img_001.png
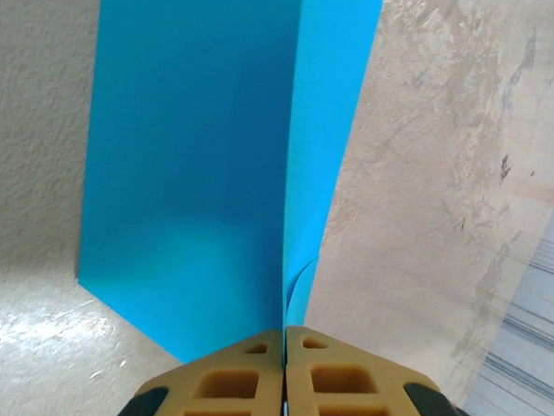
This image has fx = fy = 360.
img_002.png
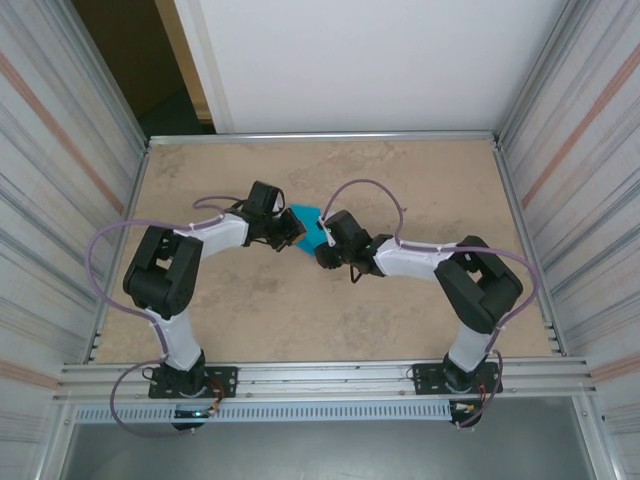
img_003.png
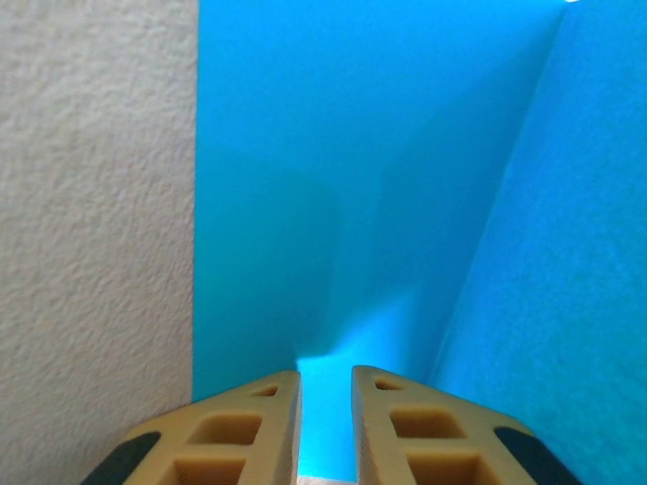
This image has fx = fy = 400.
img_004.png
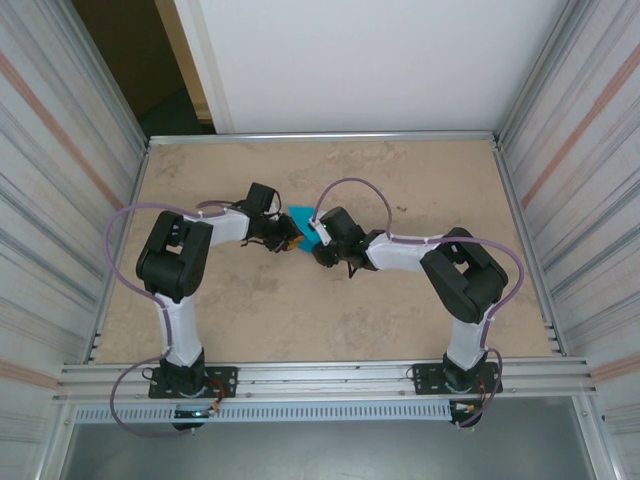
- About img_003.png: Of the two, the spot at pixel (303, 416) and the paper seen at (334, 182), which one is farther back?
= spot at pixel (303, 416)
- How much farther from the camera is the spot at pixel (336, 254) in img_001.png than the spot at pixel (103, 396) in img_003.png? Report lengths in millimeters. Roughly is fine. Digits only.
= 117
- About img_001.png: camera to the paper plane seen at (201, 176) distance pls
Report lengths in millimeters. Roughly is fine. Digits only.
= 113
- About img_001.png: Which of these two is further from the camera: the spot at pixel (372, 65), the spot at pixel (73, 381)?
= spot at pixel (372, 65)
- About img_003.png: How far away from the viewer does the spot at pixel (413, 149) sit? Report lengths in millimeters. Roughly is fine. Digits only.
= 70
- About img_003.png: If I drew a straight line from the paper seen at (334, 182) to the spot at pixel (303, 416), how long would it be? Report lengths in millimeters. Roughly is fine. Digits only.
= 59
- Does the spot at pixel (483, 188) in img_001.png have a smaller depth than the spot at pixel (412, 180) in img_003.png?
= nope
